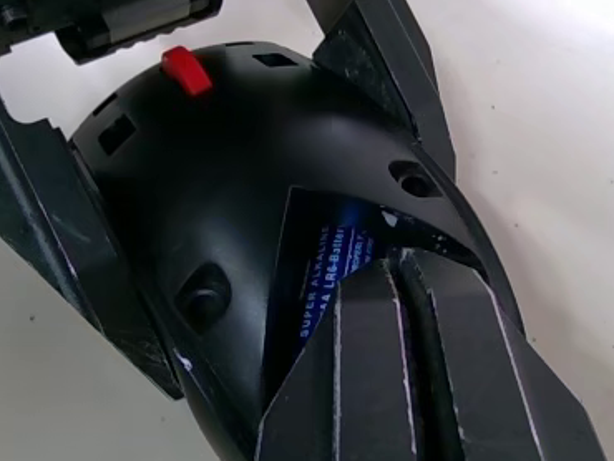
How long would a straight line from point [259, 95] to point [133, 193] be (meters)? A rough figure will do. ~0.03 m
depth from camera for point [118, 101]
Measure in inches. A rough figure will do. ~5 in
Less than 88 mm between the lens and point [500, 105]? nope
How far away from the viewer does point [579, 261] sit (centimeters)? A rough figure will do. ~13 cm
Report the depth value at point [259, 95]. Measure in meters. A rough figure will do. ~0.13 m
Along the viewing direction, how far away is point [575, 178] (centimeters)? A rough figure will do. ~14 cm
